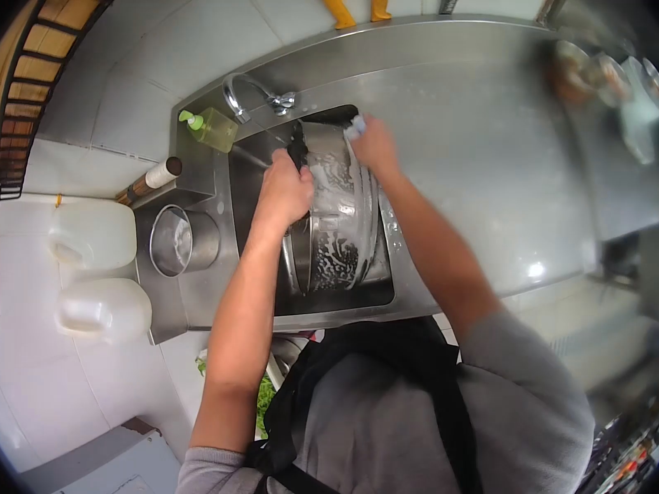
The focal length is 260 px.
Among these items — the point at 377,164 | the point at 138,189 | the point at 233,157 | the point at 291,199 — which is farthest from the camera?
the point at 233,157

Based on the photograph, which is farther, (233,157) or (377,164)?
(233,157)

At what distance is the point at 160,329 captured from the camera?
0.579 metres

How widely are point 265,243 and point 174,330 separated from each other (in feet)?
1.879

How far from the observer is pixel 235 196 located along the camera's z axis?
0.618 m

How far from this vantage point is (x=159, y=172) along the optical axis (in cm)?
43.2

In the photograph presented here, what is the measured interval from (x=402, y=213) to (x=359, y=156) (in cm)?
12.5

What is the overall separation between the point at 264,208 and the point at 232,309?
0.128 metres

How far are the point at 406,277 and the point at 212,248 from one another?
46.9cm

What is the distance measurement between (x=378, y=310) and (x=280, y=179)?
345mm

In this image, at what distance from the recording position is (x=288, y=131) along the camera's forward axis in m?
0.591

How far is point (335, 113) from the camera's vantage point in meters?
0.553

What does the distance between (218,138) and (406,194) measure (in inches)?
19.54

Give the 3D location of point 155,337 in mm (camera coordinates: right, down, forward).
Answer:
(-486, 251, 551)

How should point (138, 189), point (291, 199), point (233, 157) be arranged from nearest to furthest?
1. point (291, 199)
2. point (138, 189)
3. point (233, 157)

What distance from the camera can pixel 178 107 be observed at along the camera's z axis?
0.479 metres

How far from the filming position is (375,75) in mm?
503

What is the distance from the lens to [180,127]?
49.5 cm

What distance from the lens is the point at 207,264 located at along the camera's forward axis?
595 mm

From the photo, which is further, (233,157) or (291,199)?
(233,157)

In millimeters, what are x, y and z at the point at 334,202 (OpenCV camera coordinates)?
(8, -72, 412)

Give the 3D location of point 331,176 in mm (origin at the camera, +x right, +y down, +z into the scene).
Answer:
(3, -118, 412)
